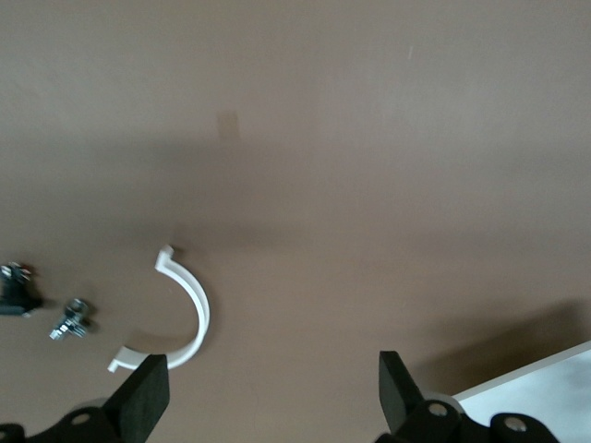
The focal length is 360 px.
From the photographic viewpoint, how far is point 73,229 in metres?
0.446

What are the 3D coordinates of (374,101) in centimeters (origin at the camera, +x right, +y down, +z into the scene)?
(8.6, -13.9, 40.2)

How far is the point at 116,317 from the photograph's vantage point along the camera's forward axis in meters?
0.480

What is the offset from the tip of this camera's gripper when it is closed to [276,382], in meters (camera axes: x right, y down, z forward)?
(-0.021, 0.163, 0.346)

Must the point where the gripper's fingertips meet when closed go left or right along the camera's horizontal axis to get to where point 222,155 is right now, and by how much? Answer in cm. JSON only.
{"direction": "left", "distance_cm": 7.9}

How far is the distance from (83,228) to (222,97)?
0.240m

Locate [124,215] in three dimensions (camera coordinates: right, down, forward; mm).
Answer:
(-215, -12, 441)

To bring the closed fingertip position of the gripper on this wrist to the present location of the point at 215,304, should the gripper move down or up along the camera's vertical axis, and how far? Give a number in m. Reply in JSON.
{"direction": "down", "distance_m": 0.042}

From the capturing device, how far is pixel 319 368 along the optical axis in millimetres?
503

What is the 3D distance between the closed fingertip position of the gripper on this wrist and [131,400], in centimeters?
6.5

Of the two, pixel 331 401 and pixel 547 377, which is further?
pixel 331 401

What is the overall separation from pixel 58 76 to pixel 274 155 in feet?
0.837

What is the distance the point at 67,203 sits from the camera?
43.6 cm

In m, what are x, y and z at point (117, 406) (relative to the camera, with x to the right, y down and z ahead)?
(-0.058, 0.058, 0.114)

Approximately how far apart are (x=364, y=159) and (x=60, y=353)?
1.610 ft

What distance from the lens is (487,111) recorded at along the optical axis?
405 millimetres

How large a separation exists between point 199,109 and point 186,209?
11.9cm

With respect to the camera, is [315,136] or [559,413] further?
[559,413]

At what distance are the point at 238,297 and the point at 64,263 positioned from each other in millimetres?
229

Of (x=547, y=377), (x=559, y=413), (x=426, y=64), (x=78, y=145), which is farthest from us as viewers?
(x=559, y=413)

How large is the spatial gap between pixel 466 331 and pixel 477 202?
0.595 feet

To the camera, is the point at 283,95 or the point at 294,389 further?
the point at 294,389

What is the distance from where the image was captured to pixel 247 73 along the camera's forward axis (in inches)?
15.52

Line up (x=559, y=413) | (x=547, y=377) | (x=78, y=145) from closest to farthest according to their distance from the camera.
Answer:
(x=78, y=145) → (x=547, y=377) → (x=559, y=413)

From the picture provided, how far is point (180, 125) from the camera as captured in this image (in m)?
0.410

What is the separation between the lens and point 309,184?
1.408ft

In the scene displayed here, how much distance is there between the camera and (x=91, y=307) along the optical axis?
1.564 feet
